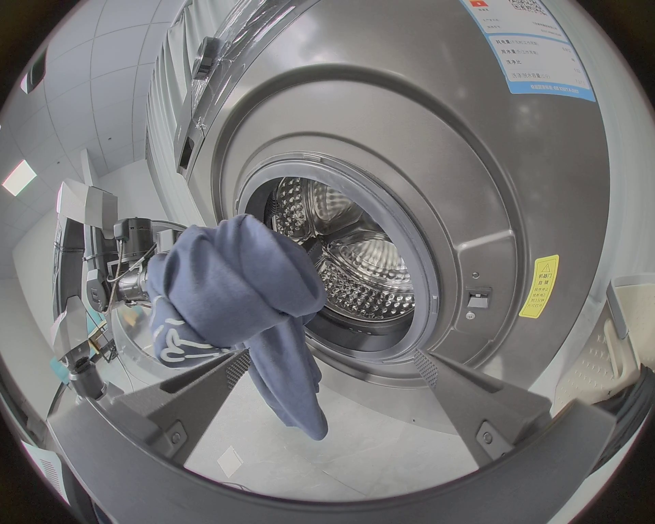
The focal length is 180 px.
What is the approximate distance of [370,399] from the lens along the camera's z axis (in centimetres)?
37.7

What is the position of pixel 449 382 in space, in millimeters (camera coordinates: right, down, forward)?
(57, 56, 63)

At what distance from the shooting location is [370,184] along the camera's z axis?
12.4cm

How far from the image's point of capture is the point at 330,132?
12.4cm

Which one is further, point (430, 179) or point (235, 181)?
point (235, 181)

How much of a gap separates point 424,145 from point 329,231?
19.64 inches

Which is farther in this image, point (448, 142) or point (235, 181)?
point (235, 181)

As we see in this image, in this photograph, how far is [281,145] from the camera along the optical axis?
0.156 metres

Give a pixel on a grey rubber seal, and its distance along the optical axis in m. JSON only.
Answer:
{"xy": [424, 278], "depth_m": 0.137}

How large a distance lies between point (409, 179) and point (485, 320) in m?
0.138

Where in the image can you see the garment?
(238,287)

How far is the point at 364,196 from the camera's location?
13.1cm

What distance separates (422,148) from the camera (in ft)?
0.308

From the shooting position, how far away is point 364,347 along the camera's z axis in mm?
285

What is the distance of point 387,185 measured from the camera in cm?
12.3

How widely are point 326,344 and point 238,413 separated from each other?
1.916 feet

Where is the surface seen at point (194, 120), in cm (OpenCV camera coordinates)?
(-19.9, -21.1, 18.1)

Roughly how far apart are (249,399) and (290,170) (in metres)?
0.815

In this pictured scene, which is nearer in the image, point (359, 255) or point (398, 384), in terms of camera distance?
point (398, 384)
